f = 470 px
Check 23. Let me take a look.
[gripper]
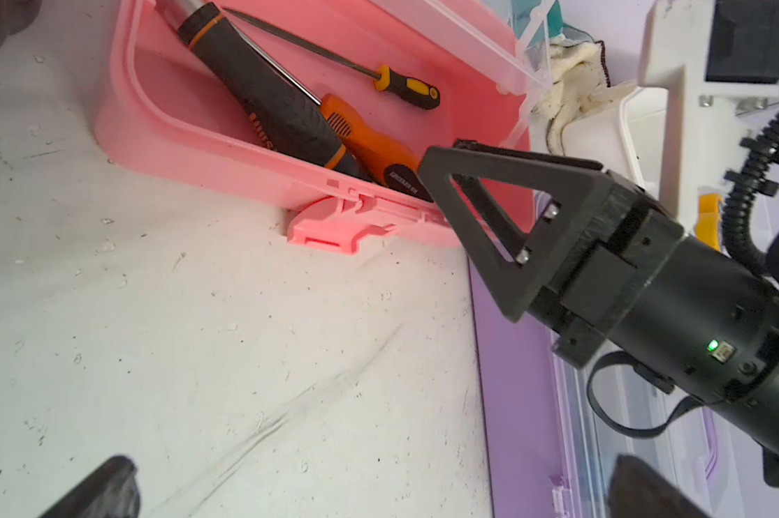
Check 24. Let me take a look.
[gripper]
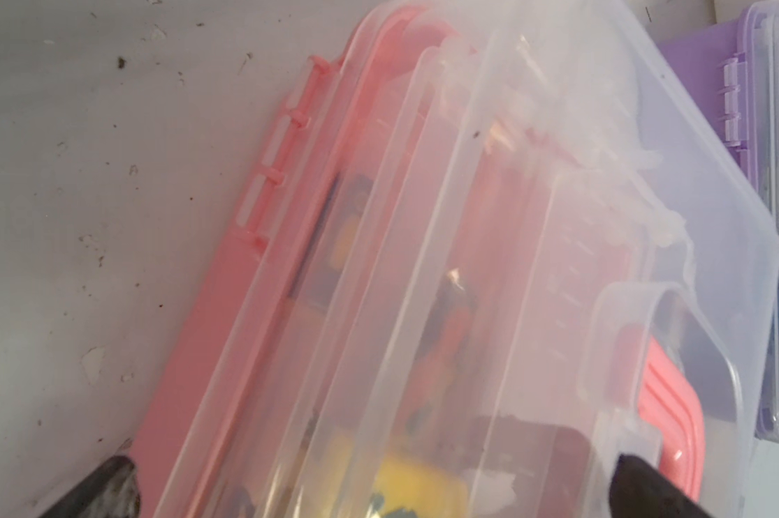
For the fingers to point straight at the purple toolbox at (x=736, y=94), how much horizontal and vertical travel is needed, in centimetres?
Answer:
22.5 centimeters to the right; 1.9 centimeters up
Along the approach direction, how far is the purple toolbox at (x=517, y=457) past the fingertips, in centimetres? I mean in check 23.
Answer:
16.2 centimeters
